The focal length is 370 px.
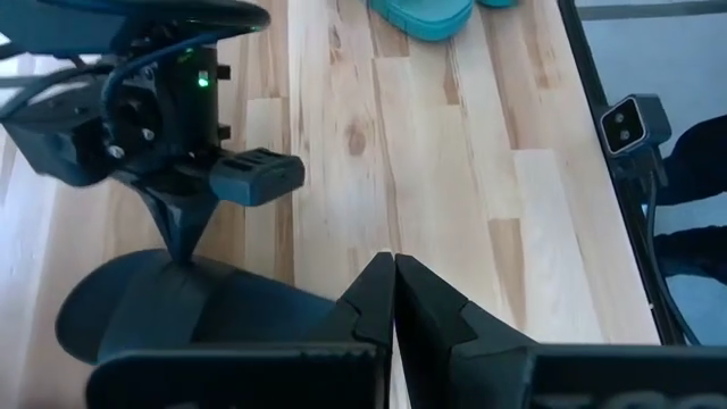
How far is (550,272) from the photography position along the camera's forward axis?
13.77 inches

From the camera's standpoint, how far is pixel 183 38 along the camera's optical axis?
185 millimetres

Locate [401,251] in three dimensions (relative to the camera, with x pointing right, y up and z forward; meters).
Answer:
(0.034, -0.042, 0.352)

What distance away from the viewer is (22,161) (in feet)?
1.19

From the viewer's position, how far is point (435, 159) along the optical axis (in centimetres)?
37.8

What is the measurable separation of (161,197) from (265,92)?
19.8 cm

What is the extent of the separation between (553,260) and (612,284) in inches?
2.33

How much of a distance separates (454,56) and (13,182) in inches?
18.63

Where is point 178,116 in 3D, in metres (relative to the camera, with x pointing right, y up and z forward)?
(-0.109, 0.053, 0.213)

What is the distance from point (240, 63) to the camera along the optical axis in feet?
1.32

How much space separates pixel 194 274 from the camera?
0.29 m

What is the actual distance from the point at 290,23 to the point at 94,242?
0.31 metres

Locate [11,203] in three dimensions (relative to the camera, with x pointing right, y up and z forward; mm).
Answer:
(-343, 4, 352)

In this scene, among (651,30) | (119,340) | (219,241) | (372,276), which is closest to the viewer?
(372,276)

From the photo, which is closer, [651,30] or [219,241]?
[219,241]

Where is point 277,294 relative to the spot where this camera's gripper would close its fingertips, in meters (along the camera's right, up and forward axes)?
(-0.084, -0.054, 0.198)

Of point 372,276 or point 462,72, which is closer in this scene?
point 372,276

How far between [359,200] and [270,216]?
87 millimetres

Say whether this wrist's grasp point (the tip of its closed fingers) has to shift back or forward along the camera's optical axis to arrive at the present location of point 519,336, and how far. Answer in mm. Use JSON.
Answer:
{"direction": "back", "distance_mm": 48}

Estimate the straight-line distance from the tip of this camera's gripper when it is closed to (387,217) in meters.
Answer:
0.25

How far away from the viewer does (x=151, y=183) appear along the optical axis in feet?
0.76

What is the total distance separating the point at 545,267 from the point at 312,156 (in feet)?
0.83

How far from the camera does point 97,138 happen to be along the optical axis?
0.19m

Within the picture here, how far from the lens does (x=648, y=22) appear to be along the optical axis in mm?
1421

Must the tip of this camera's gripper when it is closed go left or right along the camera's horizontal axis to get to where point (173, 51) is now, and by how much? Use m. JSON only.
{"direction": "left", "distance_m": 0.110}

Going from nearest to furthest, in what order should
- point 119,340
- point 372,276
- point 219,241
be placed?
point 372,276
point 119,340
point 219,241

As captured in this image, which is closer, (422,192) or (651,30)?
(422,192)
